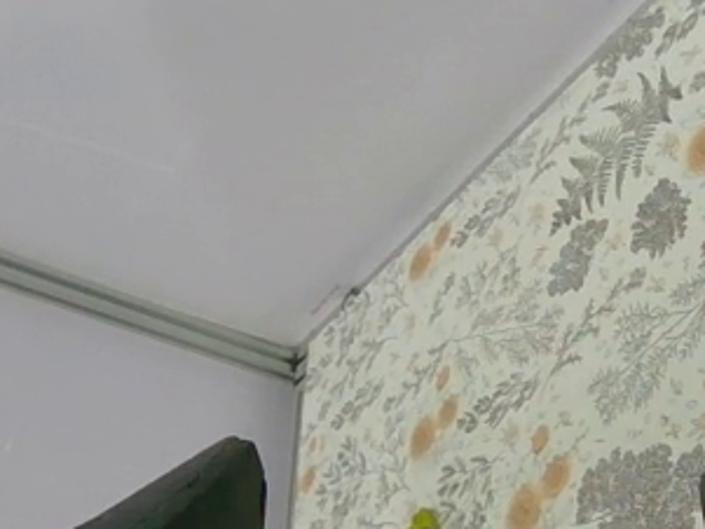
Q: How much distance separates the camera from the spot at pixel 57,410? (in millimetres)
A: The z-distance from the camera to the spot at pixel 57,410 is 1111 mm.
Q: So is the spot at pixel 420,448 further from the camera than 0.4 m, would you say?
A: yep
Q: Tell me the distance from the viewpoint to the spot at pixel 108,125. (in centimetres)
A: The range from the camera to the spot at pixel 108,125 is 100 cm.
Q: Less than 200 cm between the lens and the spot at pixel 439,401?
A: yep
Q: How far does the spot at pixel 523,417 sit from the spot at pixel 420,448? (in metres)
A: The straight-line distance between the spot at pixel 420,448 and the spot at pixel 523,417 is 0.15 m.
